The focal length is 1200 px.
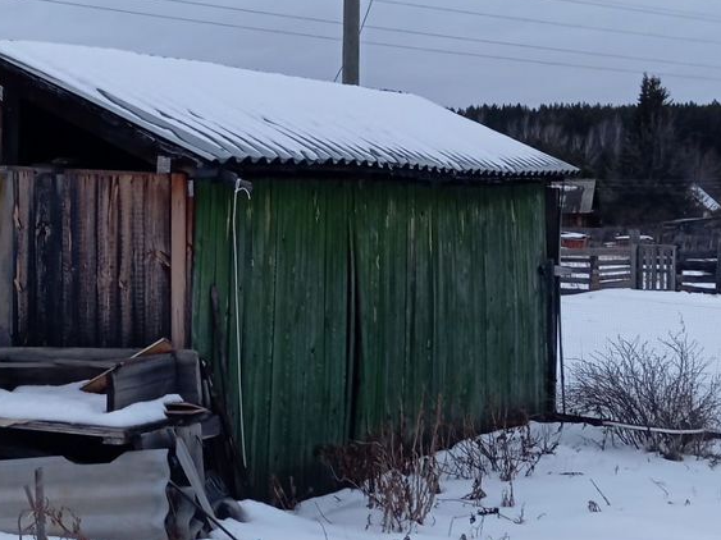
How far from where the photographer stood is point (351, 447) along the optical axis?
338 inches

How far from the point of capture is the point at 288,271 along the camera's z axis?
8.18 m

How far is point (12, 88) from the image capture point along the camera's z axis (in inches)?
293

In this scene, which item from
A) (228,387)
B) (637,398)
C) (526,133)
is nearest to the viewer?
(228,387)

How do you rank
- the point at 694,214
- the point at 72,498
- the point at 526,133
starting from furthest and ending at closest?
the point at 526,133
the point at 694,214
the point at 72,498

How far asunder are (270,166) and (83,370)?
1800mm

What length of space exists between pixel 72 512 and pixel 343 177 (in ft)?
11.5

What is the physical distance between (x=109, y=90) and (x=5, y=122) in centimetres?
70

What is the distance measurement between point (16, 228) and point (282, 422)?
7.34 ft

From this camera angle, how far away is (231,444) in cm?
745

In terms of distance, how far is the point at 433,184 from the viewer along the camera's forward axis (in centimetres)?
998

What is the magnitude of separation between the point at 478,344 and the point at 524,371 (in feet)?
3.63

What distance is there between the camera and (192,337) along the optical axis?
735cm

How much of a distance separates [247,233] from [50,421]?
1.94m

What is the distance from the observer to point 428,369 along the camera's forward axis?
9.89 m

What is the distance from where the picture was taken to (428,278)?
9883mm

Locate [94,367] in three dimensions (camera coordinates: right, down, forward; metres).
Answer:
(-1.59, 0.59, 7.04)

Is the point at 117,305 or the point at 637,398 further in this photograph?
the point at 637,398

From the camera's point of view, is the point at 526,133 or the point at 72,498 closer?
the point at 72,498

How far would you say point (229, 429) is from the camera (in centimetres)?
747

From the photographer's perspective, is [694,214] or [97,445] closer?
[97,445]

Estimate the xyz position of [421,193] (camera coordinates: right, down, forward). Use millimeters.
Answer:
(486, -618, 9828)

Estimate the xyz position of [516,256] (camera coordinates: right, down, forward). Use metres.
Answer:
(1.45, -0.13, 11.56)
